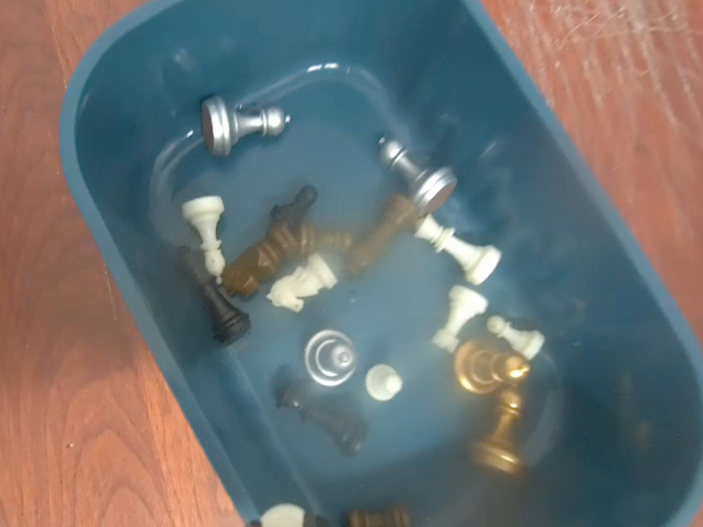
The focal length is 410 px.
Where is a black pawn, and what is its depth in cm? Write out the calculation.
Location: (231, 320)
Edges: (177, 258), (239, 336)
Span in the image = √((239 − 177)² + (336 − 258)²) = 100 px
Real span ≈ 4.7 cm
Depth = focal length × real span / span in the image = 410 × 4.7 / 100 = 19.3 cm
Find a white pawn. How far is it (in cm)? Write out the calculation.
Location: (478, 259)
Edges: (415, 232), (493, 270)
Span in the image = √((493 − 415)² + (270 − 232)²) = 87 px
Real span ≈ 4.0 cm
Depth = focal length × real span / span in the image = 410 × 4.0 / 87 = 18.9 cm
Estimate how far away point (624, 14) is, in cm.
23.9
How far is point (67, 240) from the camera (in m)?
0.211
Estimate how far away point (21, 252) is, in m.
0.209
